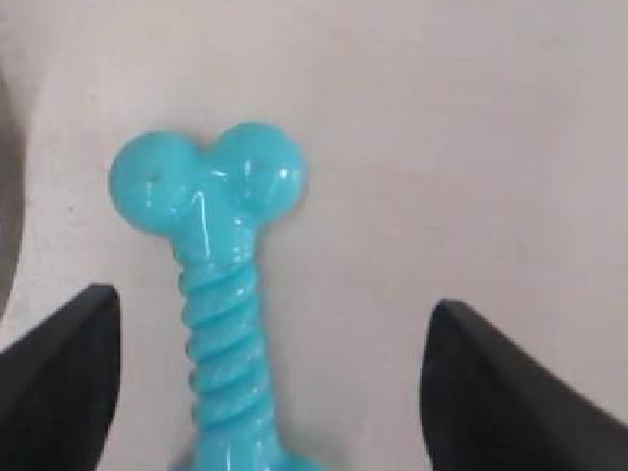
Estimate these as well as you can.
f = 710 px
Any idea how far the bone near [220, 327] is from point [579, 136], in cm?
14.0 cm

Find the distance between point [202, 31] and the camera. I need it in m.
0.232 m

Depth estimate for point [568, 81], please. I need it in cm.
25.1 cm

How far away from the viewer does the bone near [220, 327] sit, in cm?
21.4 cm

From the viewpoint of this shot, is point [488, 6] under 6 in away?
no

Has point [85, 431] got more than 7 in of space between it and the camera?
no

